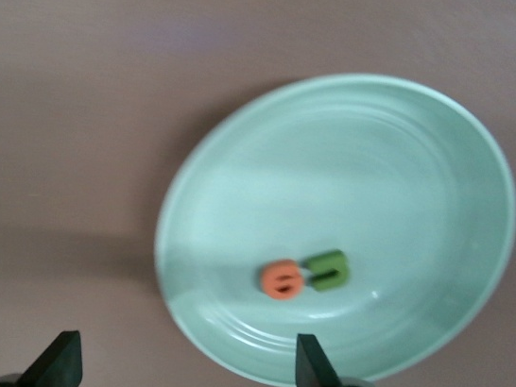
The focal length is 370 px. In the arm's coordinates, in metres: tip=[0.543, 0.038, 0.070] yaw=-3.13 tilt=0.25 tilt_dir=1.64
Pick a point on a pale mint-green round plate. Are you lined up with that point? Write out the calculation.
Pale mint-green round plate: at (371, 167)
Where the gripper would land: (195, 270)
Error right in the image ≈ 0.101 m
Error up in the image ≈ 0.062 m
Image right, in the arm's axes = (cos(yaw), sin(yaw)) = (cos(-3.13), sin(-3.13)) = (-1.000, -0.012)
Image up, in the arm's axes = (-sin(yaw), cos(yaw)) = (0.012, -1.000)
Move = error right × image right + error up × image up = 0.101 × (-1.000, -0.012) + 0.062 × (0.012, -1.000) = (-0.100, -0.063) m
Target = tip + move = (0.543, 0.038) + (-0.100, -0.063) = (0.443, -0.025) m
Length of the move = √((-0.100)² + (-0.063)²) = 0.118 m
Lined up (within 0.02 m)? 0.118 ≥ 0.02, so no
